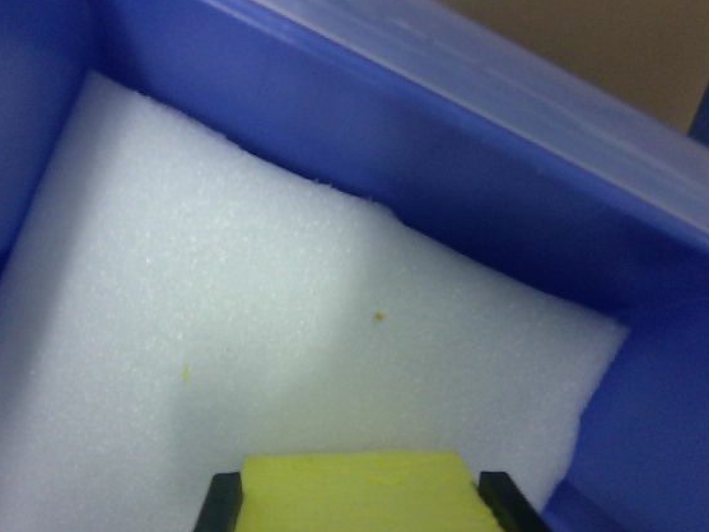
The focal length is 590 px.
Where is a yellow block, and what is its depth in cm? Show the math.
Position in the image: (392, 522)
Endpoints: (238, 523), (497, 523)
Size in the image = 497 - 238 = 259 px
True size ≈ 5.5 cm
Depth = focal length * true size / size in the image = 590 * 5.5 / 259 = 12.5 cm
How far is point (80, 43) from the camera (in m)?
0.138
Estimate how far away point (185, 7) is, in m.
0.124
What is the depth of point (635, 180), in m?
0.136
